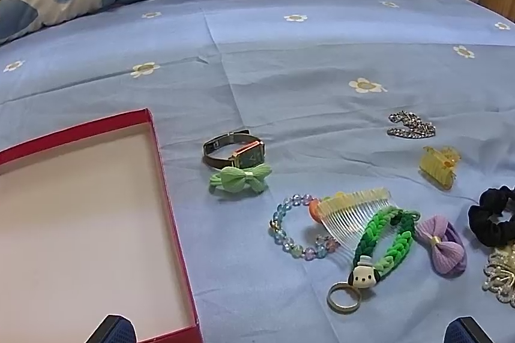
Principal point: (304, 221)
Using a camera-centered coordinate system with x right, y up, z backward, where is the black scrunchie, in inches?

(6.6, -0.7, -10.7)

Provide the 3D position vector of the green bow in the camera's frame, axes x right, y up, z backward, in inches.

(-1.9, 1.2, -12.1)

How is the green braided keychain positioned relative to the camera? Give its x, y, z in inches, where the axes are x right, y up, z backward.

(2.1, -1.6, -9.7)

In inches, what is the displacement from the camera's optical center to the comb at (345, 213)? Use the axes x right, y up, z backward.

(1.8, 0.0, -11.8)

